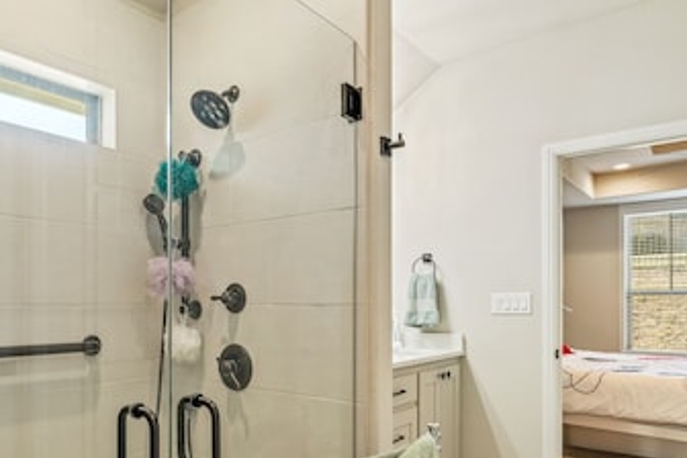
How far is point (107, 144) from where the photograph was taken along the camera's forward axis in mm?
1888

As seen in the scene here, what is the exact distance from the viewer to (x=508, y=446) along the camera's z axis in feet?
10.4

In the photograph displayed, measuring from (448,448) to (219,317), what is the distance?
6.21ft

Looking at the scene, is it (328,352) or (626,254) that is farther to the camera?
(626,254)

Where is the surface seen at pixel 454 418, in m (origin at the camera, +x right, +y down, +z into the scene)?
(0.63, 1.12, 3.21)

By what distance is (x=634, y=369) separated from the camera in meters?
4.35

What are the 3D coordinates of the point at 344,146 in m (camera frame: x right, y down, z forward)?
(-0.01, -0.25, 1.80)

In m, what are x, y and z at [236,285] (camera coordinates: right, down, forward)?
(-0.38, 0.20, 1.84)

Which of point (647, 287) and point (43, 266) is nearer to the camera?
point (43, 266)

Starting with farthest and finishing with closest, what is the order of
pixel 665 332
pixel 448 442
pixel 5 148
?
pixel 665 332, pixel 448 442, pixel 5 148

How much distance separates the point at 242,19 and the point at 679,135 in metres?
2.30

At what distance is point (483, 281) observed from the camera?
3387 mm

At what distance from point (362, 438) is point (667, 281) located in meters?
5.95

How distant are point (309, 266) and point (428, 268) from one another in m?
1.87

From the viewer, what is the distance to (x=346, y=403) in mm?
1685

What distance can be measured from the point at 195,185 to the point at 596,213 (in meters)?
6.17

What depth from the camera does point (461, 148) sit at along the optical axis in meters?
3.59

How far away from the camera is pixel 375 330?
5.53ft

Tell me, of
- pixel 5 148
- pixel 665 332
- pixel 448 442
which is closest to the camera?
pixel 5 148

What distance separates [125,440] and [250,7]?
1559 mm

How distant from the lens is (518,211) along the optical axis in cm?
334

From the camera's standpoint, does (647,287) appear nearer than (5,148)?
No

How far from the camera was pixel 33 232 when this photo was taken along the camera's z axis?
166 centimetres
